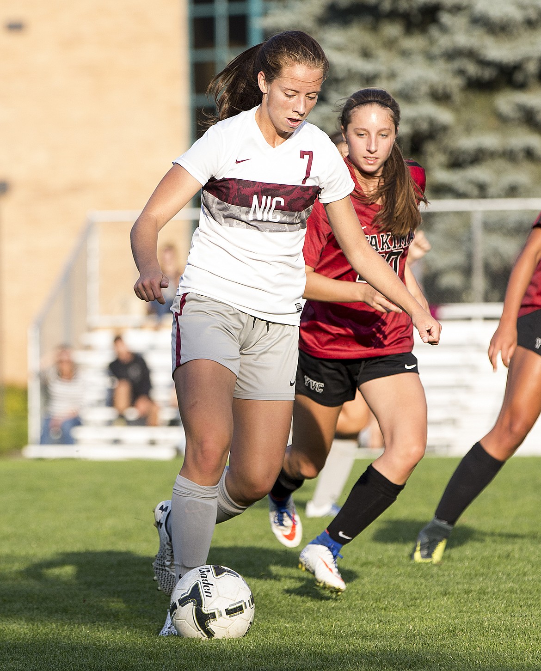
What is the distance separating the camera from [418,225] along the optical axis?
8984mm

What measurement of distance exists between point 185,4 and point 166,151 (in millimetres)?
3549

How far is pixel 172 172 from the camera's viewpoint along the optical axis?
22.6ft

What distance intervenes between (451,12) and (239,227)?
2910 centimetres

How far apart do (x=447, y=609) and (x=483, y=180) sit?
2746cm

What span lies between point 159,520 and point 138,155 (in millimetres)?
35581

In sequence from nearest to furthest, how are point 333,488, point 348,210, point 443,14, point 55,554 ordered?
point 348,210
point 55,554
point 333,488
point 443,14

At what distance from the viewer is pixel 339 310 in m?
9.16

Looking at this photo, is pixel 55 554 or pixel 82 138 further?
pixel 82 138

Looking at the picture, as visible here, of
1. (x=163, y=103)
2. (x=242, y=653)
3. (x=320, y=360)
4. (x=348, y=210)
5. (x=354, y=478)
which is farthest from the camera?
(x=163, y=103)

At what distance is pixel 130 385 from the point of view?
26547mm

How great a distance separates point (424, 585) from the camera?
877cm

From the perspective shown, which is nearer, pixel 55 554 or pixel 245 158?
pixel 245 158

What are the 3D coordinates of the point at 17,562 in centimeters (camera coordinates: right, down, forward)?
(-148, 133, 1067)

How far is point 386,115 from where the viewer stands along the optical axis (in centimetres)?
849

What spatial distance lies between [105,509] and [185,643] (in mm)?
8781

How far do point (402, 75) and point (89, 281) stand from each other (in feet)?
28.1

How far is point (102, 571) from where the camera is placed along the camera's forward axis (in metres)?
10.0

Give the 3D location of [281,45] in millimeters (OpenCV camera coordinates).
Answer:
(44, -1118, 7000)

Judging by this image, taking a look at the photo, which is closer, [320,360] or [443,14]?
[320,360]

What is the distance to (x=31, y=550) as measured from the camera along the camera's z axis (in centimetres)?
1147

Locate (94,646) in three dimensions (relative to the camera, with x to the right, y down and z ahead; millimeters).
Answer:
(-657, 1160, 6789)

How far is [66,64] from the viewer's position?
4441cm
